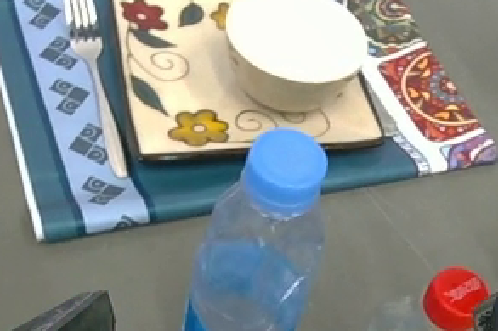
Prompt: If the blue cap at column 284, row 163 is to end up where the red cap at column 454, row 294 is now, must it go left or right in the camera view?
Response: right

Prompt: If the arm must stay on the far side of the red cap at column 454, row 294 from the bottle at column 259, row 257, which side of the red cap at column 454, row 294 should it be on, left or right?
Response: right

